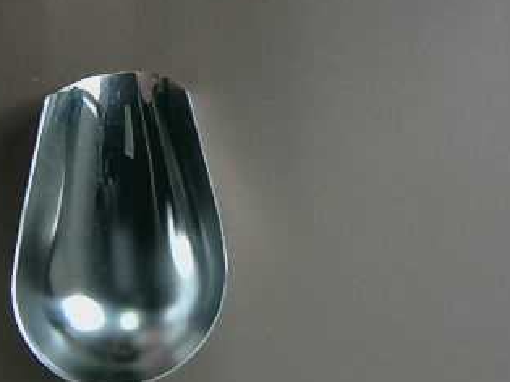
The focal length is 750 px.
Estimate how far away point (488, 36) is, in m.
0.391
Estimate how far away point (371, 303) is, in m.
0.386
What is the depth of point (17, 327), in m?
0.379
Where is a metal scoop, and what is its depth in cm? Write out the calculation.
Position in the image: (122, 261)
Edge pixels: (13, 267), (222, 297)
Span in the image = sqrt((222 - 13)^2 + (297 - 267)^2) = 211 px
Real span: about 9.8 cm
Depth = focal length * real span / span in the image = 750 * 9.8 / 211 = 34.8 cm
